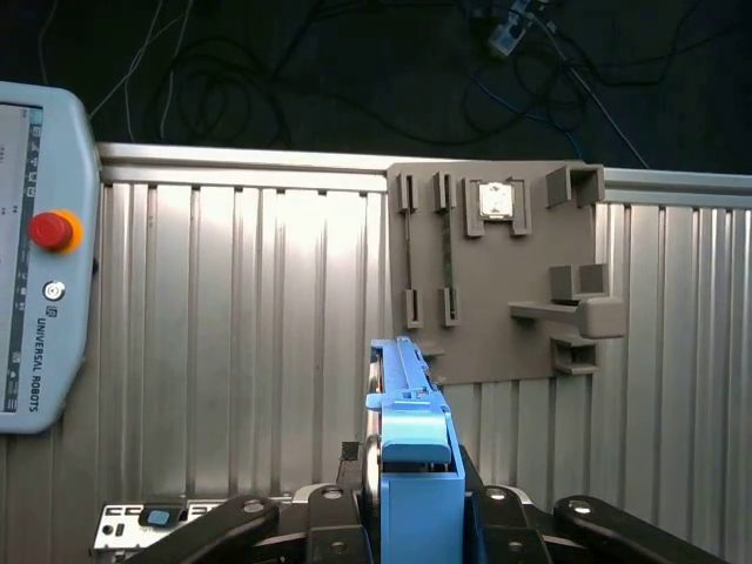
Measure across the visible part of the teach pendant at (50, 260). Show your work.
Real size ≈ 29.1 cm
Opposite edges: (50, 87), (50, 425)
Size in pixels = 425 − 87 = 338 px
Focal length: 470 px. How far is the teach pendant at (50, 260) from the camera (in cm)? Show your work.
Depth = focal length × real size / size in pixels = 470 × 29.1 / 338 = 40.5 cm
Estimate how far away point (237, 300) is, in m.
0.44
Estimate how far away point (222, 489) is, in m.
0.44
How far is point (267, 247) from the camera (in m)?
0.44
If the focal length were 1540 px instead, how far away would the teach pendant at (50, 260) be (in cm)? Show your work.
Depth = focal length × real size / size in pixels = 1540 × 29.1 / 338 = 132.6 cm
